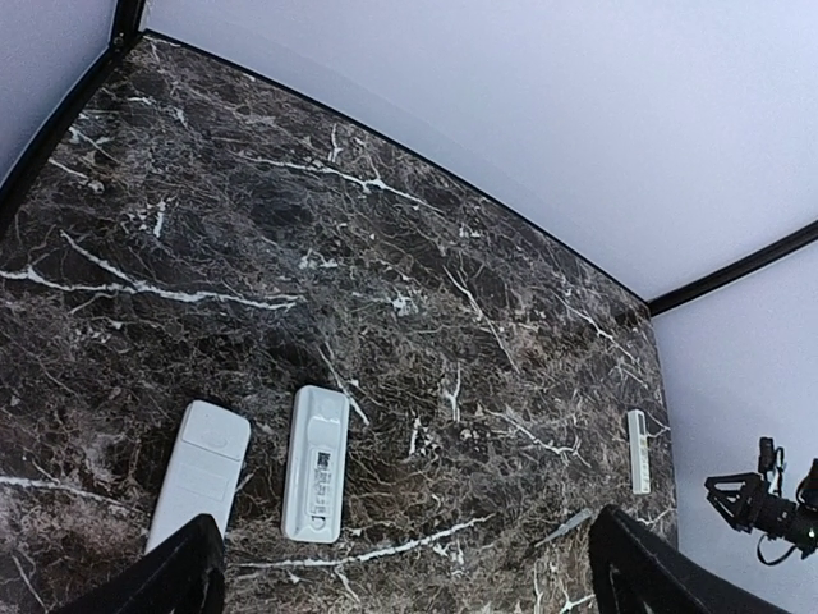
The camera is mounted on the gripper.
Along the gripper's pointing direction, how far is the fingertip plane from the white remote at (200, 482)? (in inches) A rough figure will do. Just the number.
6
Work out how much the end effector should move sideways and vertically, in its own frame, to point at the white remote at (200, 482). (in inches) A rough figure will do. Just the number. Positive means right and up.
(-6, -6)
